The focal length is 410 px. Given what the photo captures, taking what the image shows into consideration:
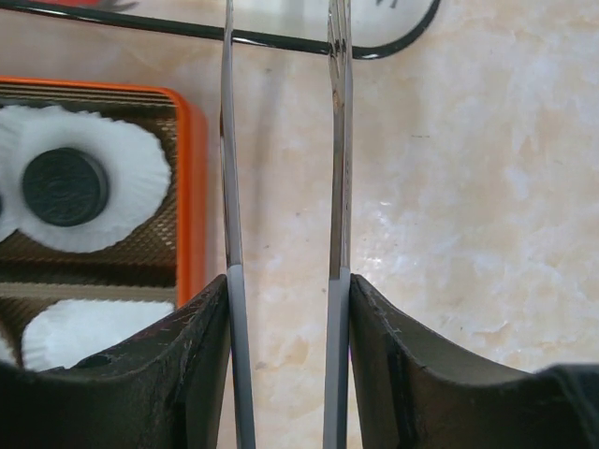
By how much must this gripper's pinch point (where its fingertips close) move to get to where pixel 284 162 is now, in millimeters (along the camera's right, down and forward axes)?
(-6, -61, 109)

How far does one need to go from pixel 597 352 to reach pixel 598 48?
0.696ft

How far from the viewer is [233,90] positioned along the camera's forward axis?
24.9cm

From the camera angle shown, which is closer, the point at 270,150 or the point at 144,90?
the point at 144,90

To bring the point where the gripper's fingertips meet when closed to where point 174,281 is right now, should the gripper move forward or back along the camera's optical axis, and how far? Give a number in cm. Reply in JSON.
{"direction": "forward", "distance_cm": 8.4}

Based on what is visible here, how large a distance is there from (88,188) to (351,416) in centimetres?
23.2

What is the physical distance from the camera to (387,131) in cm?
25.9

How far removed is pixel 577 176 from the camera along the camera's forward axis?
0.270 metres

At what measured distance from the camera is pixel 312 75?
0.822 ft

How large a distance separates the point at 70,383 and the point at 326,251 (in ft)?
0.755

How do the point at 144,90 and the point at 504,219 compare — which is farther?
the point at 504,219

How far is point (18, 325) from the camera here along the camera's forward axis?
246 millimetres

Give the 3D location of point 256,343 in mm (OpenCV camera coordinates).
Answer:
(-29, 81, 275)

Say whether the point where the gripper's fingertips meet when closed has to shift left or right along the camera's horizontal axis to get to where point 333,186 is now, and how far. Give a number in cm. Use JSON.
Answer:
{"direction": "right", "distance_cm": 2.4}

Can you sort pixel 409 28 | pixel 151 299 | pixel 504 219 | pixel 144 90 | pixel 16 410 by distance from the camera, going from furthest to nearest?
pixel 504 219 → pixel 409 28 → pixel 151 299 → pixel 144 90 → pixel 16 410

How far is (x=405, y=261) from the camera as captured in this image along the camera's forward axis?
0.892ft

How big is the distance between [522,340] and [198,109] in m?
0.270

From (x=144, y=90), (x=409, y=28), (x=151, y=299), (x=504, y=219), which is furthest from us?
(x=504, y=219)

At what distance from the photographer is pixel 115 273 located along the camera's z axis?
24.2cm

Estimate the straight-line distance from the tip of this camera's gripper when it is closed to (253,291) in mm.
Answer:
126

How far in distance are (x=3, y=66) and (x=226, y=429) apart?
272 mm

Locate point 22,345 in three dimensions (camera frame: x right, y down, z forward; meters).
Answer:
(-0.171, 0.075, 0.248)

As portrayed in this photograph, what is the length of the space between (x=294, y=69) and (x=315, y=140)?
45mm

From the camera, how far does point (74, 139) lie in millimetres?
240

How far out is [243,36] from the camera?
23.0 cm

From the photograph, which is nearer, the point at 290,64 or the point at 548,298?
the point at 290,64

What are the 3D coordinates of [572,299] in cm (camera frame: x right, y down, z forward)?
(19.4, 5.4, 28.4)
